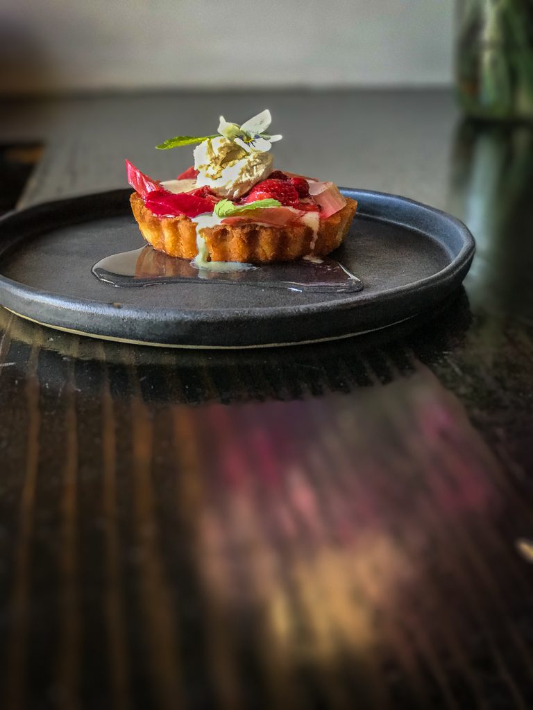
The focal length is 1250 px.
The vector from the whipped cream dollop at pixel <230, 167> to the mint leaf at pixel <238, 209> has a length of 0.03 m.
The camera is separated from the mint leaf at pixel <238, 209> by 0.54 m.
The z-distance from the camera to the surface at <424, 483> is 0.40 m.
